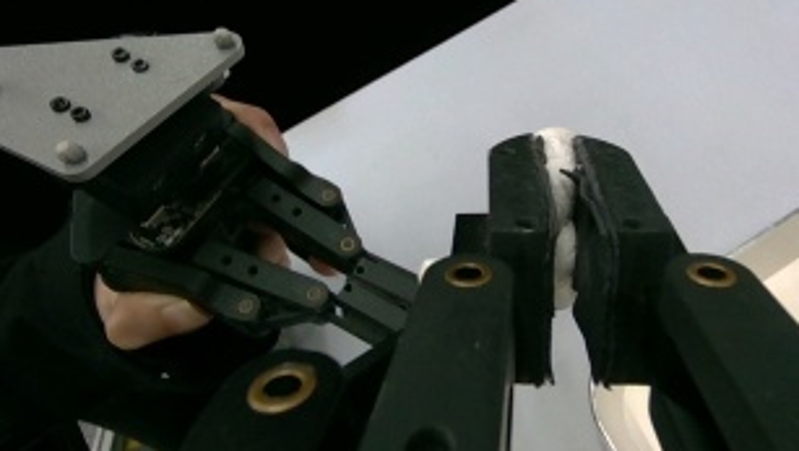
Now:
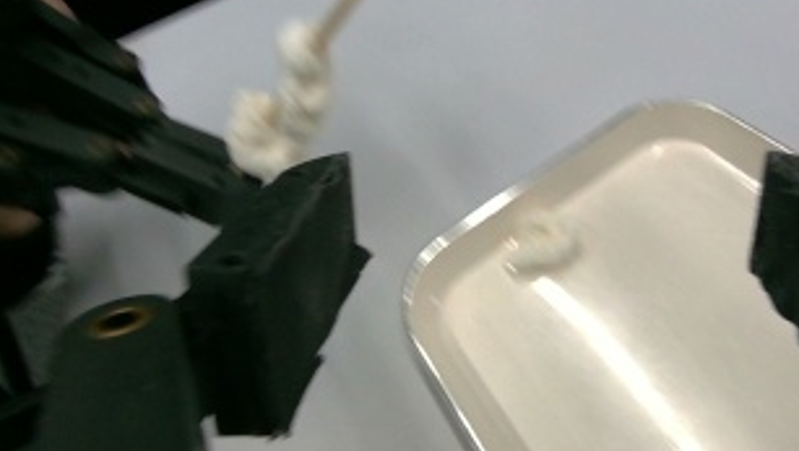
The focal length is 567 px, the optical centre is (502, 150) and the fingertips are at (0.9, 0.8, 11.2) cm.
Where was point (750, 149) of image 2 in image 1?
out of view
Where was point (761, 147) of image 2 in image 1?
out of view
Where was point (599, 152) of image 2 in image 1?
[791, 234]
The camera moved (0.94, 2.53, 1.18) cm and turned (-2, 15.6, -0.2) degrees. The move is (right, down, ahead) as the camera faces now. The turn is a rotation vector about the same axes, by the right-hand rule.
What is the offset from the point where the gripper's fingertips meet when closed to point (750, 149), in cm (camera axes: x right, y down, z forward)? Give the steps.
Same point in image 1: out of view, so can't triangulate
Estimated depth ≈ 21.9 cm
Right of the camera = (x - centre x) * depth / focal length = (750 - 502) * 21.9 / 567 = 9.6 cm
Down from the camera = (y - centre y) * depth / focal length = (149 - 150) * 21.9 / 567 = 0.0 cm
Offset = (right, down, depth) - fingertips = (9.6, 0.0, 21.9) - (0.9, 0.8, 11.2) = (8.7, -0.8, 10.7) cm
Between the fingers? no
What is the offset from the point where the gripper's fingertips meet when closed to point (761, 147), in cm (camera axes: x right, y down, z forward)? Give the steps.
Same point in image 1: out of view, so can't triangulate
Estimated depth ≈ 21.5 cm
Right of the camera = (x - centre x) * depth / focal length = (761 - 502) * 21.5 / 567 = 9.8 cm
Down from the camera = (y - centre y) * depth / focal length = (147 - 150) * 21.5 / 567 = -0.1 cm
Offset = (right, down, depth) - fingertips = (9.8, -0.1, 21.5) - (0.9, 0.8, 11.2) = (8.9, -0.9, 10.3) cm
Between the fingers? no
